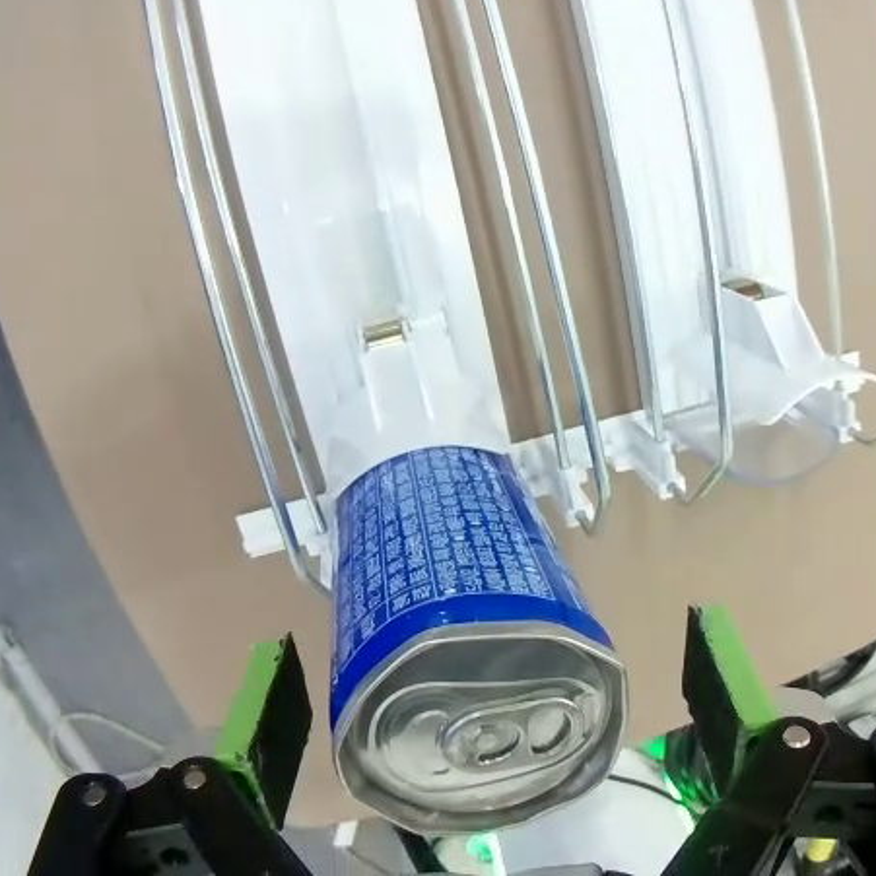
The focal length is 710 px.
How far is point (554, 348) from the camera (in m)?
0.238
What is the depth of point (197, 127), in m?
0.197
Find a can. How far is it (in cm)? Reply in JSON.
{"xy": [478, 686], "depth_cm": 10.7}
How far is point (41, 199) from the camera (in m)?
0.196
